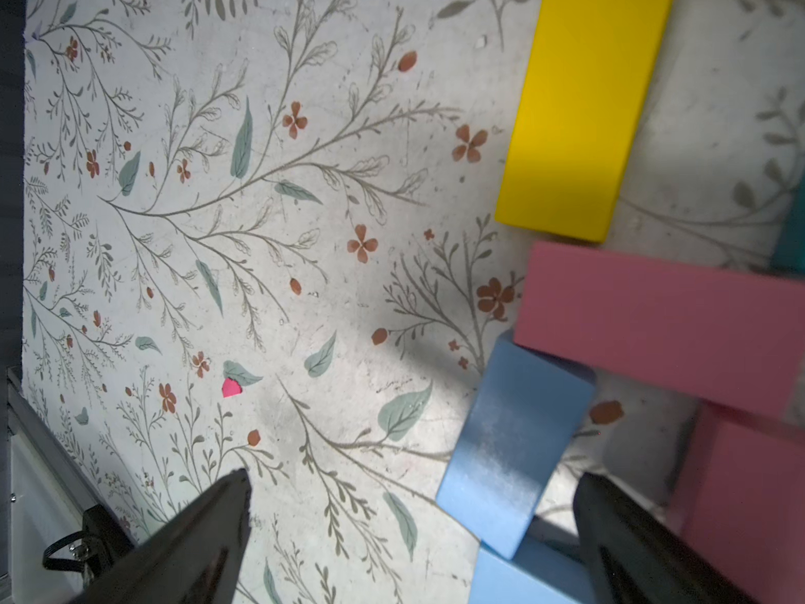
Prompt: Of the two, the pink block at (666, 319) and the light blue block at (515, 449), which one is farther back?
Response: I'd go with the light blue block.

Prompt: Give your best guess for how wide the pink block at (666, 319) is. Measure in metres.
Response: That'd be about 0.029 metres.

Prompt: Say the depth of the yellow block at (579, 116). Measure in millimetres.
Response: The camera is 89 millimetres from the yellow block at (579, 116).

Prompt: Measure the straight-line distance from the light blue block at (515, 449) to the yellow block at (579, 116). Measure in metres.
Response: I'd say 0.089 metres.

